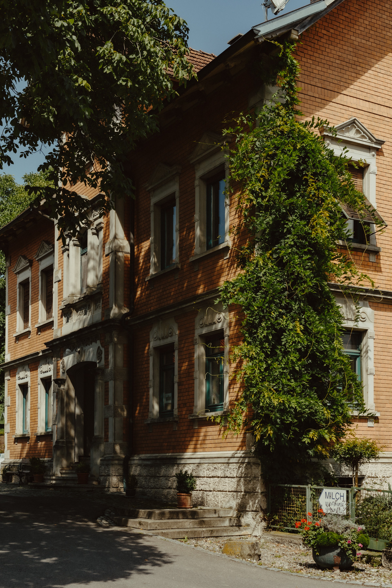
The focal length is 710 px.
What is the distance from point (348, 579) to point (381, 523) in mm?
1380

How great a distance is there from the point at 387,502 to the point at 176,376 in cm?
613

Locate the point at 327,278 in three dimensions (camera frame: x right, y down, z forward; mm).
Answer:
(2414, -291, 13008)

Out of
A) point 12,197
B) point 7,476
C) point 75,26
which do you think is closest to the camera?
point 75,26

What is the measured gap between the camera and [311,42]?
1488cm

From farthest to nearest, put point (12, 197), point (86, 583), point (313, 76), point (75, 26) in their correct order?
point (12, 197)
point (313, 76)
point (75, 26)
point (86, 583)

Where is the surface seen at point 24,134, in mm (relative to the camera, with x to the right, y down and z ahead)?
(-3400, -3174, 14062)

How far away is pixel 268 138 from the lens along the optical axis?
43.7ft

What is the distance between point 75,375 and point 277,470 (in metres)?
10.2

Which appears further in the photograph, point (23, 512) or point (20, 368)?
point (20, 368)

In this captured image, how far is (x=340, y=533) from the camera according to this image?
1004 centimetres

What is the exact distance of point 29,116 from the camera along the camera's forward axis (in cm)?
1380

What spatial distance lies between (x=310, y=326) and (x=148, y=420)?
231 inches

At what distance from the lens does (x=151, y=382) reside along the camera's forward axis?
1695 centimetres

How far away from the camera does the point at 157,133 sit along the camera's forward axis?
17734 mm

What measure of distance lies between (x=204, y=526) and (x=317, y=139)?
288 inches

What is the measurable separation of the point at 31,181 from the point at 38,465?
2042 centimetres

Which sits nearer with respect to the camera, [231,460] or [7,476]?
[231,460]

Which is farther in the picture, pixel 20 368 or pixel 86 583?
pixel 20 368

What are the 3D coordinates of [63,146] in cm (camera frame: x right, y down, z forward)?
(-268, -298, 1435)

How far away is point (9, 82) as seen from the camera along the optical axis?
11297 millimetres

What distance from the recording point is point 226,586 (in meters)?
8.45

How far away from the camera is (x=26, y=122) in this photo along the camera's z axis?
14430mm
